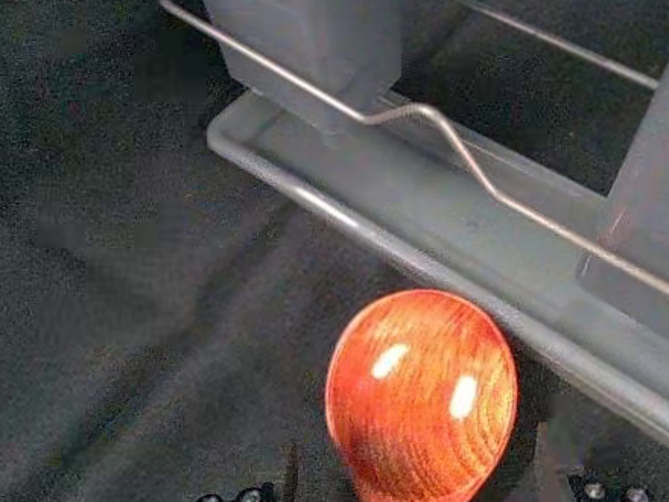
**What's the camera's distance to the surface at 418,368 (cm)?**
19.6 centimeters

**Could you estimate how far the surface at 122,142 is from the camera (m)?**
0.283 meters

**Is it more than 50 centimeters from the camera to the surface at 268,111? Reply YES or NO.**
NO

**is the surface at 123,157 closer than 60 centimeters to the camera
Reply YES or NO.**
YES

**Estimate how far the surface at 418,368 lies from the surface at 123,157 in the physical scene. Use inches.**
6.7 inches

